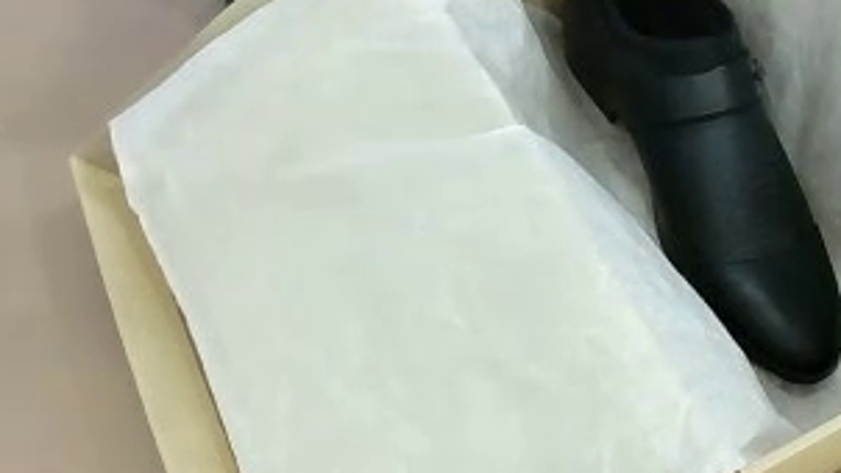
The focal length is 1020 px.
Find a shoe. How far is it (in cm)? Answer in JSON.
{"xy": [625, 37], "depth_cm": 45.6}
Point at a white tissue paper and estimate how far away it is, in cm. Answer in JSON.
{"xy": [472, 382], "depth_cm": 36.6}
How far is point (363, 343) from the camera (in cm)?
38.8
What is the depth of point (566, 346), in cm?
35.2
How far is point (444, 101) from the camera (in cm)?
39.4
